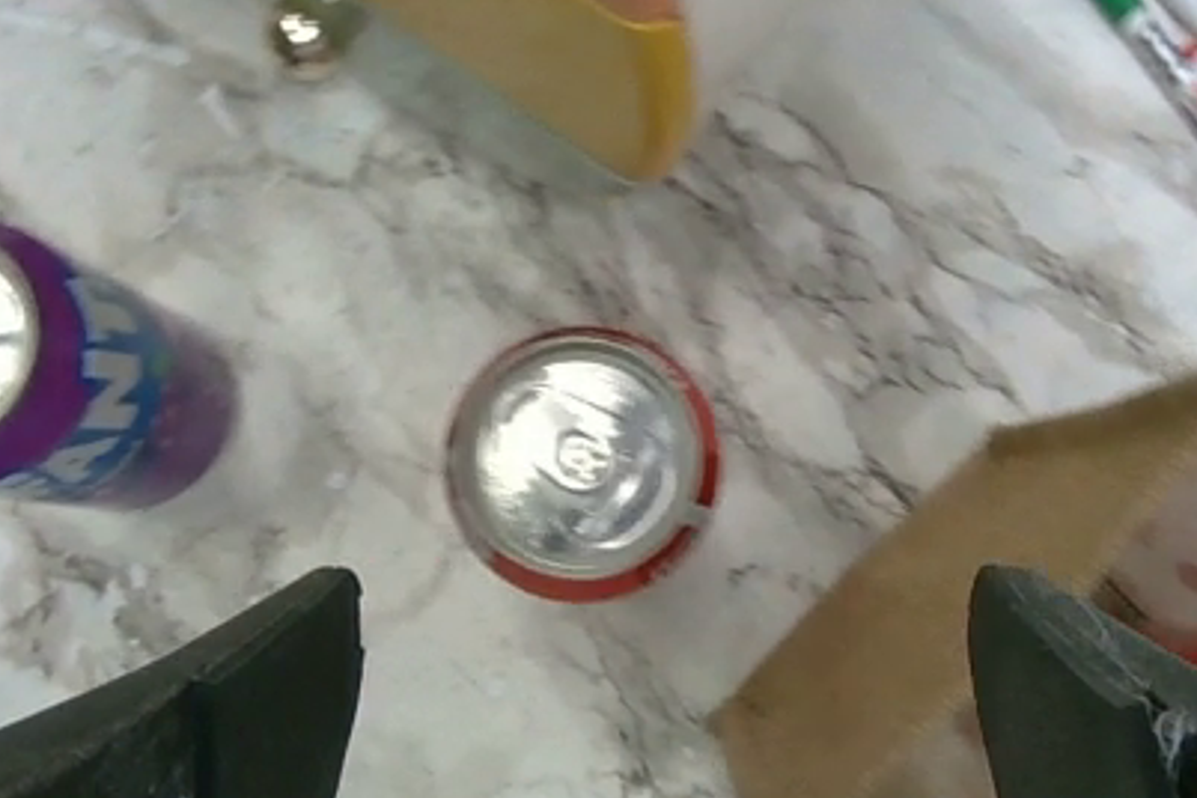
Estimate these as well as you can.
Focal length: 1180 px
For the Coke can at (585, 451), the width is 6 centimetres.
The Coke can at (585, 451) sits 26 centimetres from the camera.
